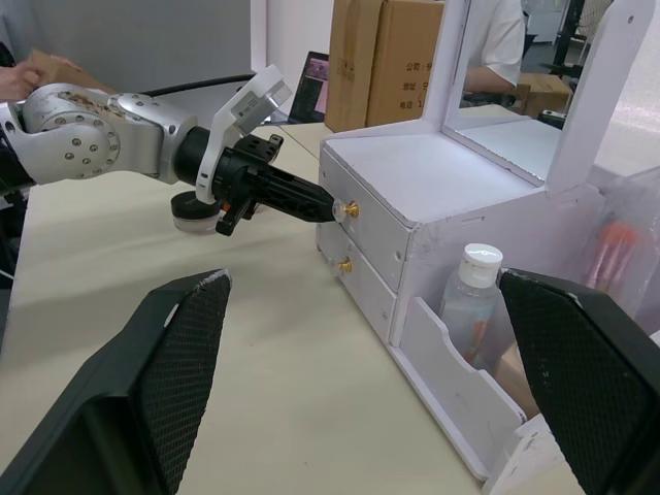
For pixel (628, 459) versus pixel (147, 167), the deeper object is pixel (147, 167).
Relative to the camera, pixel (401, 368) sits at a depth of 29.4 centimeters.
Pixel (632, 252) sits 27.7 centimeters from the camera.
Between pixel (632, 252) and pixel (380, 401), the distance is 20.4 centimeters.
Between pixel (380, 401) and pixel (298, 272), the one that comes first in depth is pixel (380, 401).
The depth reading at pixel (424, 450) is 25.4 centimeters.
